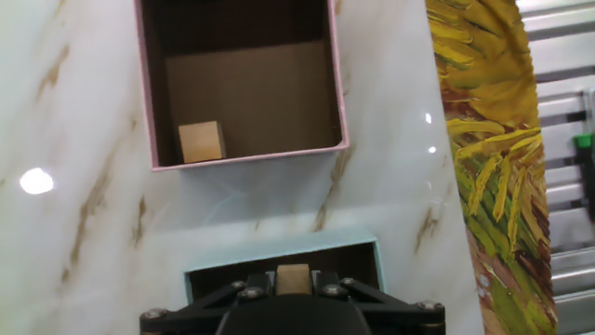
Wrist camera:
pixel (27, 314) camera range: 36 cm
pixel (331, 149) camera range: 30 cm
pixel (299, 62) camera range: 37 cm
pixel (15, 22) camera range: 36 cm
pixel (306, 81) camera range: 37 cm
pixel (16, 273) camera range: 36 cm
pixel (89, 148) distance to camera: 37 cm
